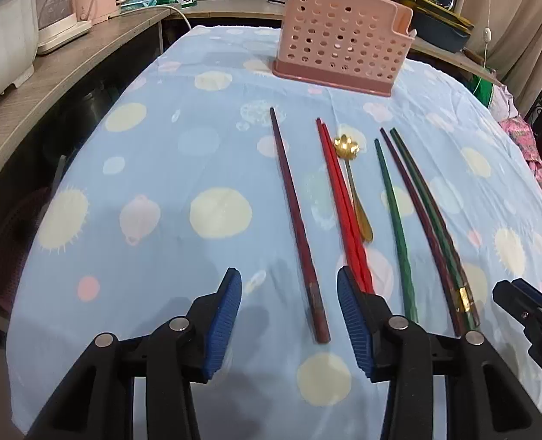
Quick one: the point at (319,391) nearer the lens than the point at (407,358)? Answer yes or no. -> no
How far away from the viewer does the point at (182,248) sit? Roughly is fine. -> The distance from the camera to the point at (182,248) is 0.18 m.
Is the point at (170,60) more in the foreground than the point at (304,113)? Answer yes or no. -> no
